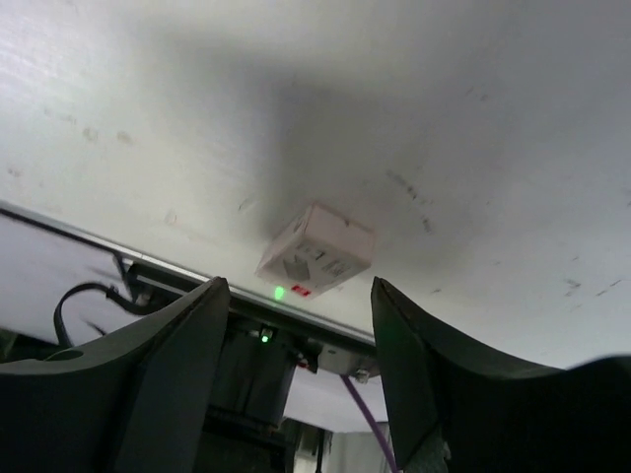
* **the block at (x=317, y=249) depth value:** 148 millimeters
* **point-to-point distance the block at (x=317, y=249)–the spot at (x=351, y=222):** 18 millimeters
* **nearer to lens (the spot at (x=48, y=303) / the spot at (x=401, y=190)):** the spot at (x=401, y=190)
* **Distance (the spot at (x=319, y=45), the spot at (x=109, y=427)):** 91 millimeters
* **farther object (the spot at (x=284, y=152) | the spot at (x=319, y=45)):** the spot at (x=284, y=152)
